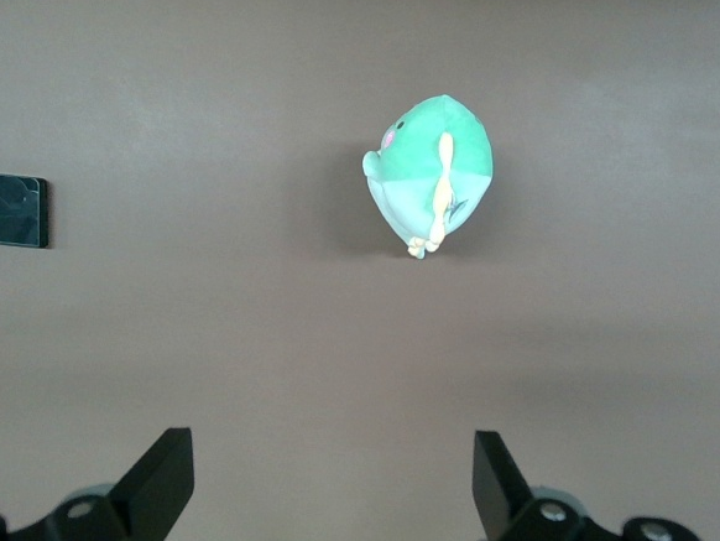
- camera depth of the spot at 251,353: 0.616 metres.
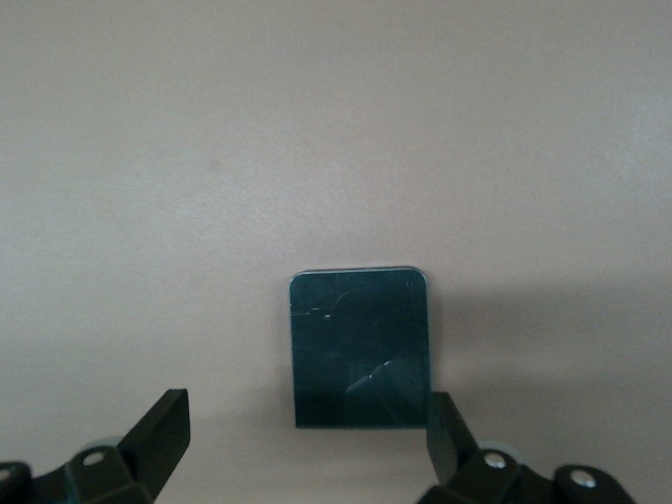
- camera depth of the spot at 629,82: 0.211 metres.
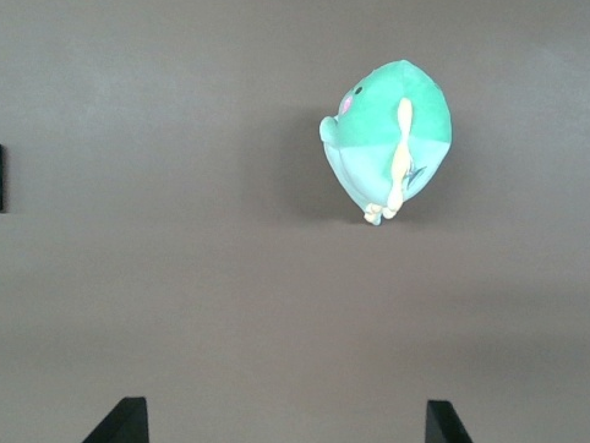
- camera depth of the spot at 474,141: 0.567 metres.
